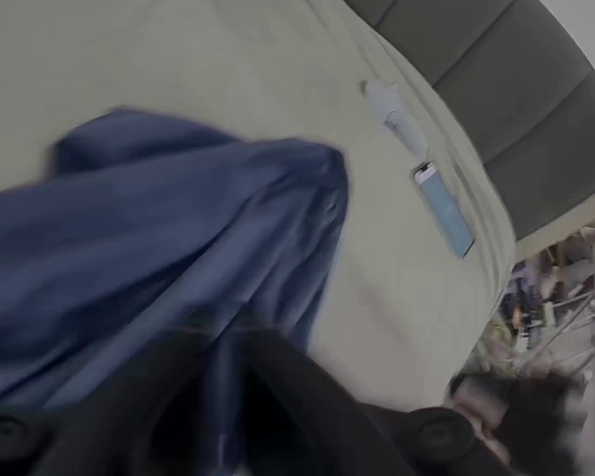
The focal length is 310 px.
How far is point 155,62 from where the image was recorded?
0.287 m

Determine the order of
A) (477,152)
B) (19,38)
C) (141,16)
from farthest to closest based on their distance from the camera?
(477,152) > (141,16) > (19,38)

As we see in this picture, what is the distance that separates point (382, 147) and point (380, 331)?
23.3 cm

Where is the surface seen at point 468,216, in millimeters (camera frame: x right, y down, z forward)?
(261, -19, 437)

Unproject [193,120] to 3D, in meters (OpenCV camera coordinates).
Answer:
(-0.102, -0.118, 0.281)

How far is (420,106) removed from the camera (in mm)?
485

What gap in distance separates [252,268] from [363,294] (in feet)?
0.404

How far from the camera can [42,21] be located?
232 mm

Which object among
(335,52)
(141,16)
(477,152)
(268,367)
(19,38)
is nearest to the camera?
(268,367)

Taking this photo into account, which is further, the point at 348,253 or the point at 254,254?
the point at 348,253

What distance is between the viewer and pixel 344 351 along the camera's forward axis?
0.276 meters

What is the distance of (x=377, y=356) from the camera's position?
0.289 metres

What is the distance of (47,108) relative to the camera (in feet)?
0.682

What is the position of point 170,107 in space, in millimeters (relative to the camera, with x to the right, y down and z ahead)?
(-126, -131, 274)

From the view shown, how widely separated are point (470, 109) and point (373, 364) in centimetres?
50.1

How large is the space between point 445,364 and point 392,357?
0.087 meters

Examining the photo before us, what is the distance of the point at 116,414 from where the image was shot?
0.051 meters

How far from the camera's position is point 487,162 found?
1.780 ft

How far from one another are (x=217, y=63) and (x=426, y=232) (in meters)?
0.334

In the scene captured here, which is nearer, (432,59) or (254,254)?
(254,254)

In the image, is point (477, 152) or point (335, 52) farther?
point (477, 152)

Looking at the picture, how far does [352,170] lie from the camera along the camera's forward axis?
35.4cm

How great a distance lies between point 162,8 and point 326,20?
0.307 m
